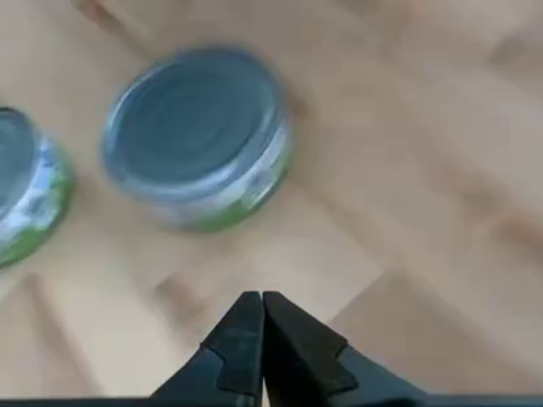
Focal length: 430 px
How much is the width of the can at 195,144? -> 7.9 cm
Camera distance of the can at 195,144? -> 17.7 cm
